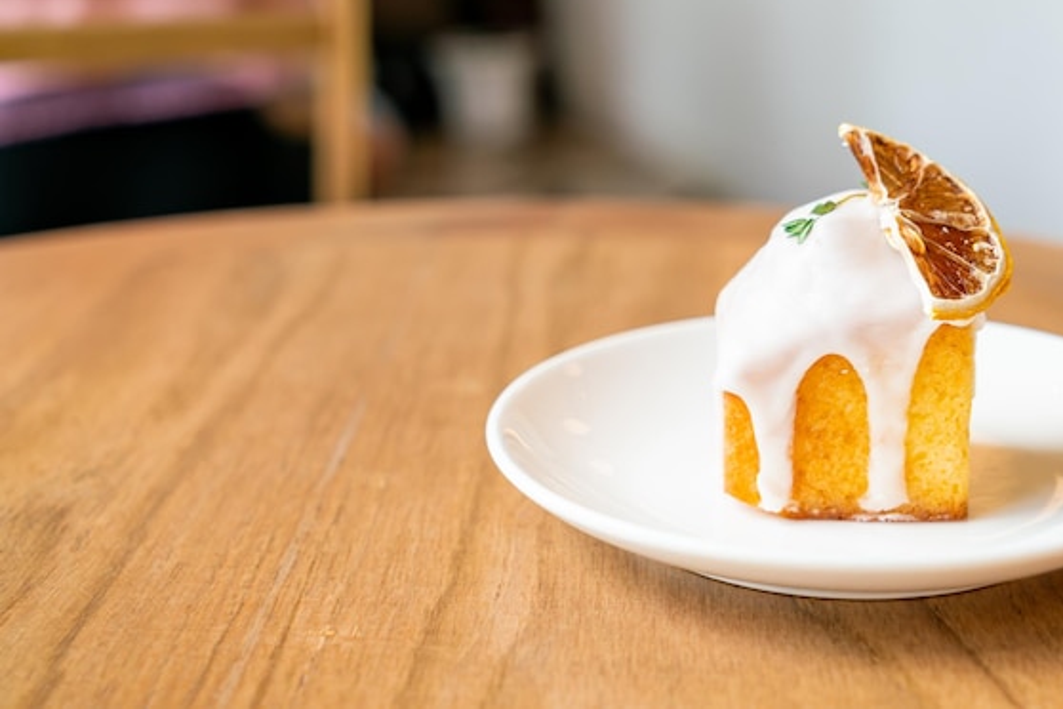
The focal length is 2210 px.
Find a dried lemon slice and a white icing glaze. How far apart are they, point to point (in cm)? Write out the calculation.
Dried lemon slice: pixel (934, 225), depth ~ 45.9 cm
White icing glaze: pixel (816, 324), depth ~ 45.2 cm
Offset in the image plane ~ 3.2 cm
Depth offset = 45.9 - 45.2 = 0.7 cm
Straight-line distance = sqrt(offset in the image plane**2 + depth offset**2) = sqrt(3.2**2 + 0.7**2) = 3.3 cm
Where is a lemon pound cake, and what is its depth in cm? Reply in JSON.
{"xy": [862, 347], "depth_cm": 45.2}
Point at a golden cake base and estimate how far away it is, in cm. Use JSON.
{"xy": [848, 439], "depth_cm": 46.0}
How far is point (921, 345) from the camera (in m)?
0.451
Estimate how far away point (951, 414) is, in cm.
45.6
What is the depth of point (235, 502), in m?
0.496
